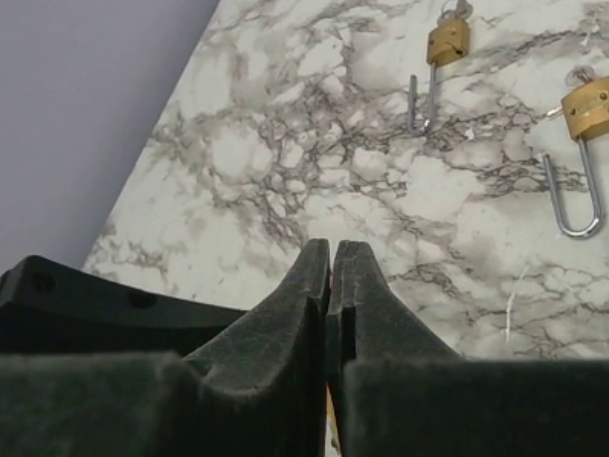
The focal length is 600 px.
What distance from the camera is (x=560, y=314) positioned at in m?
0.285

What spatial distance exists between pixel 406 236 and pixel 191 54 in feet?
1.613

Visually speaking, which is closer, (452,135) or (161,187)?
(452,135)

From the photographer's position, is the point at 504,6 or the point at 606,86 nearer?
the point at 606,86

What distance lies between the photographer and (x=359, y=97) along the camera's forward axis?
46.1cm

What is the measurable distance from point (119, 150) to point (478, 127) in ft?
1.646

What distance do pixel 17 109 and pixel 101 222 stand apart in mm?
160

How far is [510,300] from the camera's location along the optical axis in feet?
1.006

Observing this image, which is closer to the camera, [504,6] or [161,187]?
[504,6]

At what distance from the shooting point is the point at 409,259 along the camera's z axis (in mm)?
366

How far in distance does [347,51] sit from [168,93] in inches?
13.01

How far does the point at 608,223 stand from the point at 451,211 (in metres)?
0.096

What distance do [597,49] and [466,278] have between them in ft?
0.493

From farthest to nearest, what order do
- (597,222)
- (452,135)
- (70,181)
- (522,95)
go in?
(70,181) > (452,135) > (522,95) > (597,222)

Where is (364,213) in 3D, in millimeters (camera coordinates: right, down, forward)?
(41, -11, 411)

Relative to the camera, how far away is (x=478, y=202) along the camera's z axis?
0.343m

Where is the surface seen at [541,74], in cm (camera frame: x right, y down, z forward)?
(14.2, -9.2, 34.2)

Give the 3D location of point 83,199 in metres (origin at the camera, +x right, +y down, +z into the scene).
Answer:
(-0.258, -0.035, 0.731)

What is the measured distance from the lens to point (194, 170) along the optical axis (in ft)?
2.005

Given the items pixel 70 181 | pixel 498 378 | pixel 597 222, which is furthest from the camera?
pixel 70 181

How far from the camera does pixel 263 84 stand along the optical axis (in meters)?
0.577

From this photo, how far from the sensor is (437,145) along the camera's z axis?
1.260 ft

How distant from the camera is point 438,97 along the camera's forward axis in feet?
1.308
